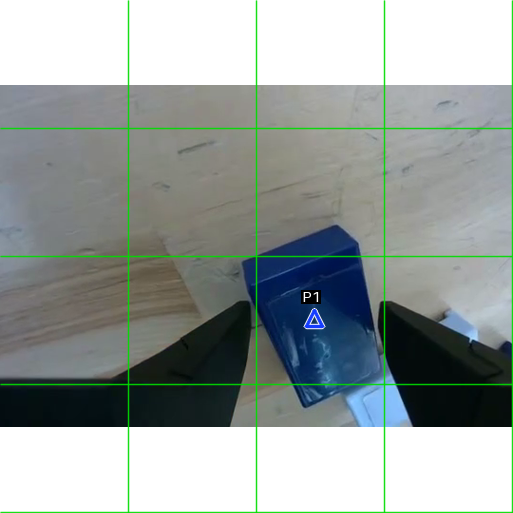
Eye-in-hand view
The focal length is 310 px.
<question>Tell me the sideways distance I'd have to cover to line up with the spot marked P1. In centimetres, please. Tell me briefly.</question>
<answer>Best guess: 0.2 centimeters left.</answer>
